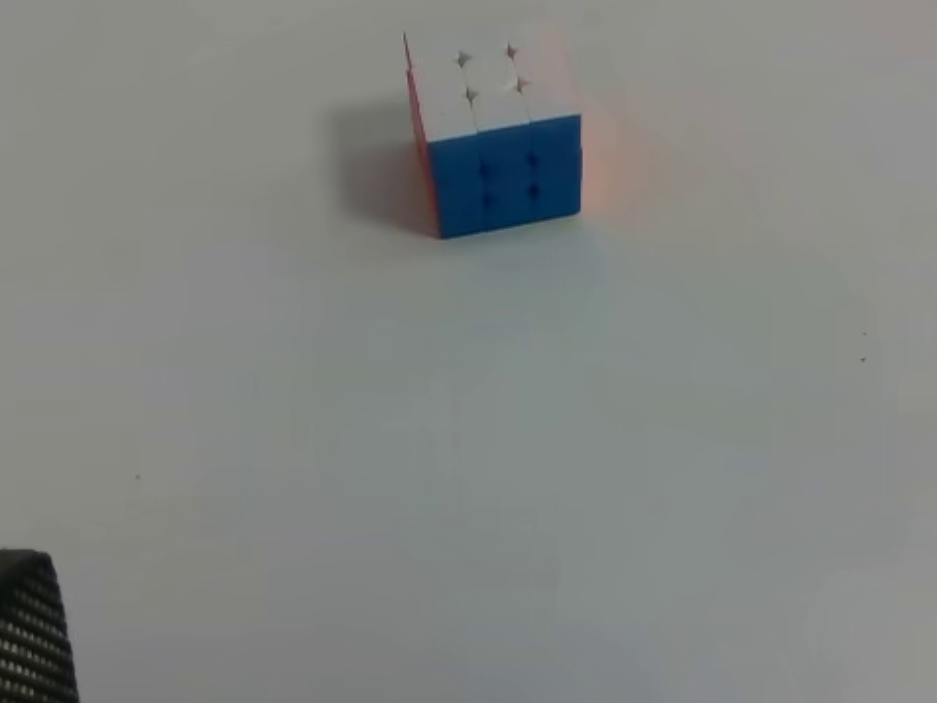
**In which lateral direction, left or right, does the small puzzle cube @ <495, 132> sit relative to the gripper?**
left

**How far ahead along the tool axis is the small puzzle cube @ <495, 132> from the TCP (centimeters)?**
30.6

